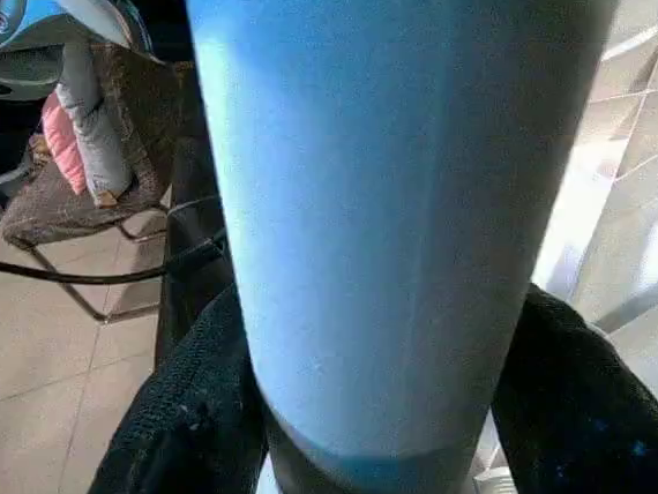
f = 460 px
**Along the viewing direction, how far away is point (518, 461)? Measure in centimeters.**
about 6.9 centimeters

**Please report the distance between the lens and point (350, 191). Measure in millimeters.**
about 49 millimeters

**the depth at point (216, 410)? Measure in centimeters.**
about 6.5 centimeters

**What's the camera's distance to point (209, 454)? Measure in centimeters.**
about 6.2 centimeters

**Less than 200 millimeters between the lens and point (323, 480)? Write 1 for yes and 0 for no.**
1

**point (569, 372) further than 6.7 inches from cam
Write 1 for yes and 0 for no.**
0

